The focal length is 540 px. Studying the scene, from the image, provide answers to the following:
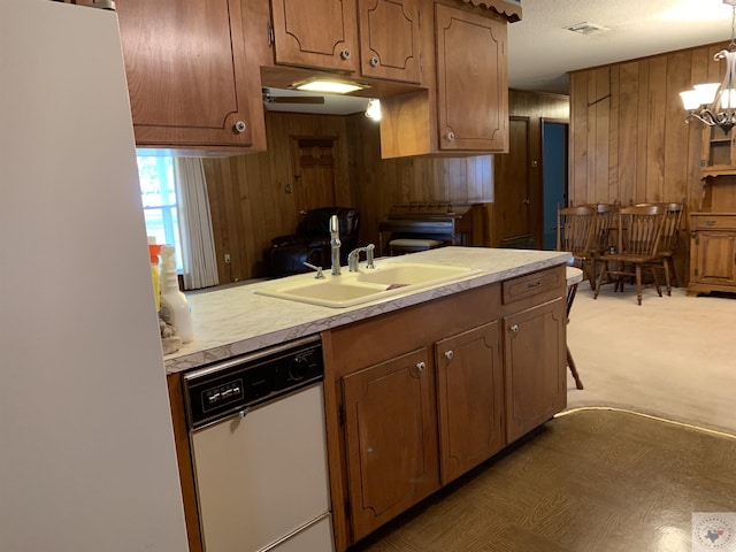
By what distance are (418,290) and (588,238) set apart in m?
4.52

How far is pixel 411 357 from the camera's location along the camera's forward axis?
6.22ft

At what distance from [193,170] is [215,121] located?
5341 mm

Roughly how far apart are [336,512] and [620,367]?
2497mm

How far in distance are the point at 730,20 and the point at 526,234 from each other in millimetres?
3657

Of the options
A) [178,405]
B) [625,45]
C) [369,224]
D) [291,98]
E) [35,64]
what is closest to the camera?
[35,64]

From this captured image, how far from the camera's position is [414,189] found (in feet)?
26.0

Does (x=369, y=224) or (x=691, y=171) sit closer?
(x=691, y=171)

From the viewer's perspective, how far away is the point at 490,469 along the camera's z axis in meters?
2.35

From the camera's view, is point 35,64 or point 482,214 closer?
point 35,64

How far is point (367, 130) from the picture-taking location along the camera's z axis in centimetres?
820

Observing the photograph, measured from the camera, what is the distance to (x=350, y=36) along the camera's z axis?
6.38 ft

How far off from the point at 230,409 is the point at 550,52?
5.01 metres

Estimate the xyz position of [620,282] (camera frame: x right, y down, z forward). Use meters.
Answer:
(2.68, 0.07, 5.77)

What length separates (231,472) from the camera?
1.43 metres

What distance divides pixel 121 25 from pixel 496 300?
161 cm

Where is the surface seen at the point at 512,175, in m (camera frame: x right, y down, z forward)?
(1.93, -1.35, 7.25)

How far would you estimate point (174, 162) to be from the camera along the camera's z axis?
649 centimetres

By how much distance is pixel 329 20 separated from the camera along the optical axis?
73.6 inches

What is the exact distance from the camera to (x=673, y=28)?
4.55 meters

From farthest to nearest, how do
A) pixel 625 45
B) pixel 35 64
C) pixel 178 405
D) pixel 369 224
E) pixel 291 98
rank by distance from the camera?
pixel 369 224
pixel 625 45
pixel 291 98
pixel 178 405
pixel 35 64

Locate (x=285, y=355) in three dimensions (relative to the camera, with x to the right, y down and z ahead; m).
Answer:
(-0.23, 0.22, 1.52)
